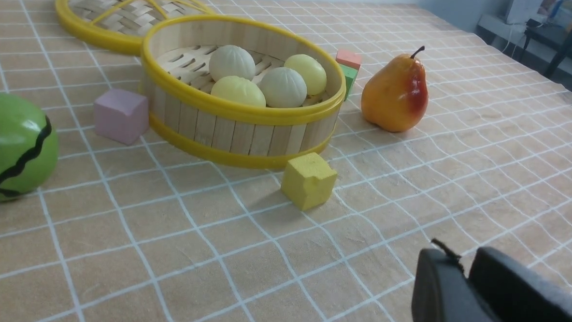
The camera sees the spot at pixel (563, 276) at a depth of 41.0 cm.
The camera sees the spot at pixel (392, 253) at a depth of 37.8 cm.
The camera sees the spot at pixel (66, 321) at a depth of 26.4 cm.
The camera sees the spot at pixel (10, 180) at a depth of 29.7 cm.
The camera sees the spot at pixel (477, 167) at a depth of 54.6 cm.
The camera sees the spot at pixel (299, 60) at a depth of 50.6 cm.
